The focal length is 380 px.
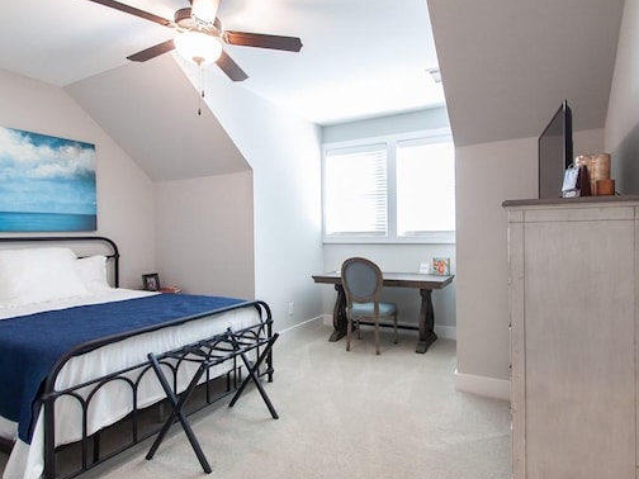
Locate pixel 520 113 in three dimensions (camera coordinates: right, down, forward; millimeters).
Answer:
(1313, -823, 2431)

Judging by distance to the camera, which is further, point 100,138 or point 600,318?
point 100,138

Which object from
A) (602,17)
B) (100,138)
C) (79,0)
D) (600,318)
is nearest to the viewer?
(600,318)

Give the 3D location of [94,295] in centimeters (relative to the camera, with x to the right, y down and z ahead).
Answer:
(-186, 47, 326)

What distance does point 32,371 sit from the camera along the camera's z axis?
1.76m

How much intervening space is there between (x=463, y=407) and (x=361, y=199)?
2784mm

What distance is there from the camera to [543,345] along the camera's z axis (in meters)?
1.55

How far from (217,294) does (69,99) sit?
7.78 ft

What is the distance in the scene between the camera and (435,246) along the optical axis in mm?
4305

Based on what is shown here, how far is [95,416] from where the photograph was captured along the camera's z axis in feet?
6.34

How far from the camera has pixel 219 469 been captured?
197 centimetres

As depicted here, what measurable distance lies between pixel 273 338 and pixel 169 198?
2502 millimetres

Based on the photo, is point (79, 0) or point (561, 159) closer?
point (561, 159)

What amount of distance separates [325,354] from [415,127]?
2.71m

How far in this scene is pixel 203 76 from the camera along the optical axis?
331cm

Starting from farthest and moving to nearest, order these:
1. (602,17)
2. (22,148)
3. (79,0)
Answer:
(22,148) > (79,0) > (602,17)

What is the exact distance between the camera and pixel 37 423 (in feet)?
5.50

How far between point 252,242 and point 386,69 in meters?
2.03

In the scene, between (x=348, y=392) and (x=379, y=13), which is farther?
(x=348, y=392)

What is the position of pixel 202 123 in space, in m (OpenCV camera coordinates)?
(-1.07, -1.07, 3.56)

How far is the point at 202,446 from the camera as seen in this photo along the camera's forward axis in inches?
86.5

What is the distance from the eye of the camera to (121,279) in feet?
13.7

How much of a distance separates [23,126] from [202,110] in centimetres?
154
